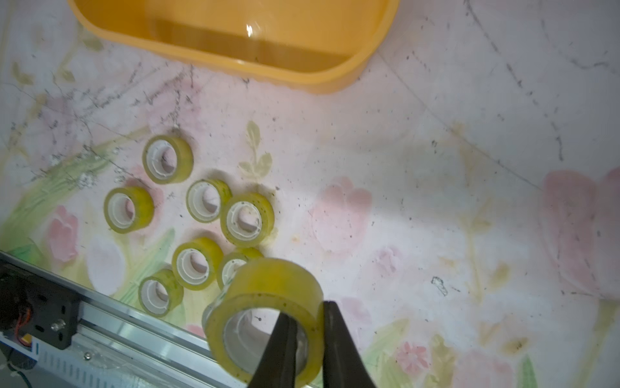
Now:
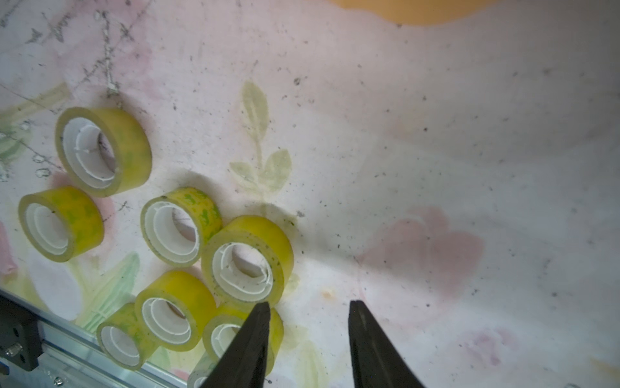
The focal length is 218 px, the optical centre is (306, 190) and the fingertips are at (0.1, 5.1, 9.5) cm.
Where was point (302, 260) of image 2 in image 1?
[279, 217]
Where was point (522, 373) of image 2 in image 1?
[408, 275]
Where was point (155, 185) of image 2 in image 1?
[193, 180]
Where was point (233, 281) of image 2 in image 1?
[239, 231]
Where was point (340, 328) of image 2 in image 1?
[304, 261]
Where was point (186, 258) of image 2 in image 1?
[210, 218]
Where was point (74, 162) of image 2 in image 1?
[150, 166]
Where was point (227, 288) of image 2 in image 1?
[235, 235]
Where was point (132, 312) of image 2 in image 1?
[166, 270]
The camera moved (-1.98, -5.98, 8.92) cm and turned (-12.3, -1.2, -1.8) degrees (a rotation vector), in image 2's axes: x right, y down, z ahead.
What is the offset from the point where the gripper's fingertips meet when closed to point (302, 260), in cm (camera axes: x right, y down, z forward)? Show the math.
Same point in image 1: (279, 217)
Lens distortion: small
With the camera's turn undone = (279, 217) rotated by (12.3, 1.2, 1.8) degrees = (284, 169)
Shift in y = 169 - 260 = -91 px
Pixels from centre = 169 - 190 = -21 px
Depth = (focal length × move down - pixels from centre × move ahead) / shift = (218 × (-5.98) - (-21) × 8.92) / (-91) = (-1303.64 - (-187.32)) / (-91) = -1116.32 / (-91) = 12.3 cm
Right of the camera ≈ -0.2 cm
Down from the camera ≈ 3.6 cm
From the fingertips = (right, down, depth) - fingertips = (-0.2, 3.6, 12.3) - (0.1, 5.1, 9.5) = (-0.3, -1.5, 2.8) cm
Would closing now pinch that exact spot? no
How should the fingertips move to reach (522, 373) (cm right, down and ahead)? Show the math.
Same point in image 1: (408, 275)
Lens distortion: small
With the camera's turn undone = (408, 275) rotated by (12.3, 1.2, 1.8) degrees = (406, 228)
Shift in y = 228 - 373 = -145 px
Pixels from centre = 228 - 190 = 38 px
Depth = (focal length × move down - pixels from centre × move ahead) / shift = (218 × (-5.98) - 38 × 8.92) / (-145) = (-1303.64 - 338.96) / (-145) = -1642.6 / (-145) = 11.3 cm
Right of the camera ≈ 11.2 cm
Down from the camera ≈ 8.9 cm
From the fingertips = (right, down, depth) - fingertips = (11.2, 8.9, 11.3) - (0.1, 5.1, 9.5) = (11.1, 3.8, 1.8) cm
Would closing now pinch that exact spot? no
